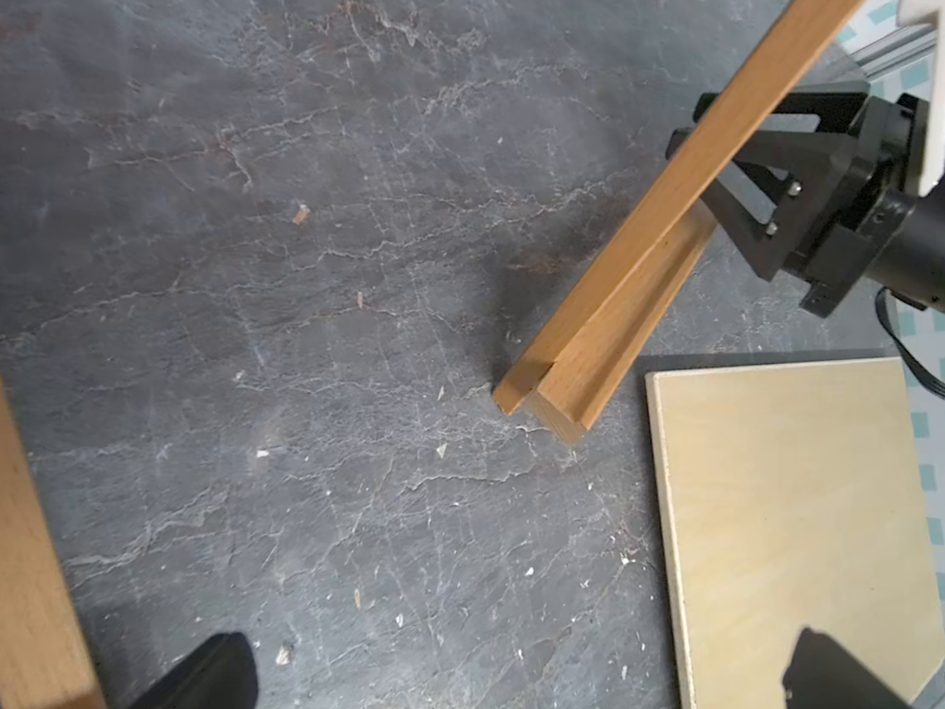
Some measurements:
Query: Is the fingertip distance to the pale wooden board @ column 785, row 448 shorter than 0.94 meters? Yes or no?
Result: yes
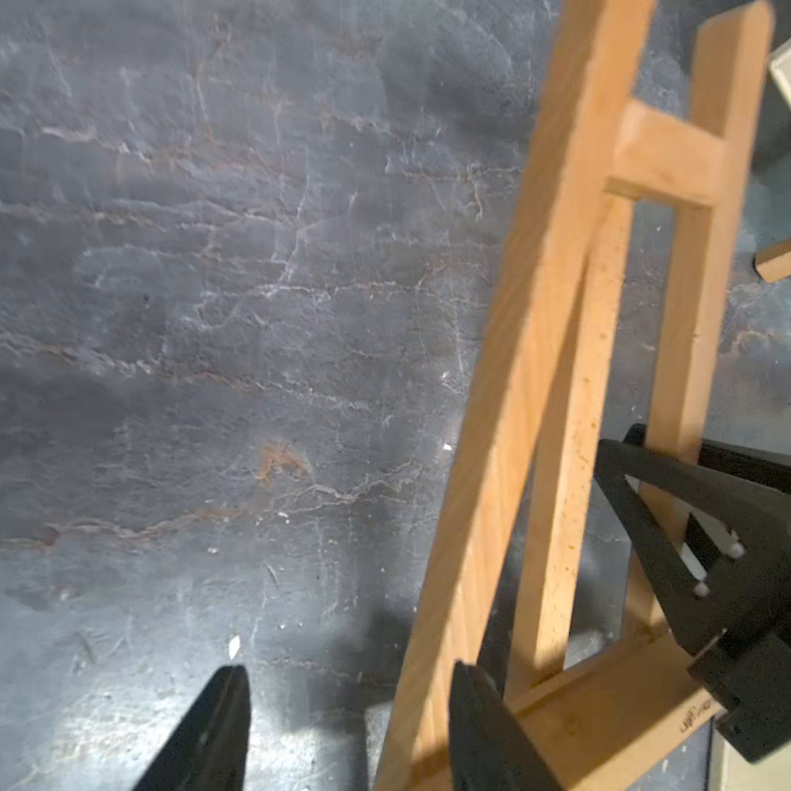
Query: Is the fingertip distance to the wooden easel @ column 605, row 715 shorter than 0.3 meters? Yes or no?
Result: yes
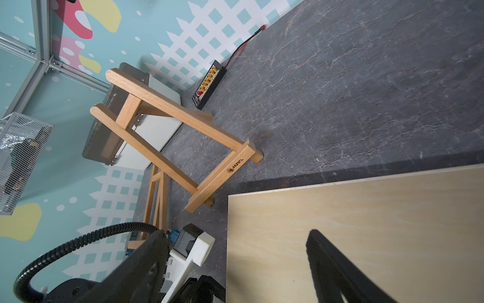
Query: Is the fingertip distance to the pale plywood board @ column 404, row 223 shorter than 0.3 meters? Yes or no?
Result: yes
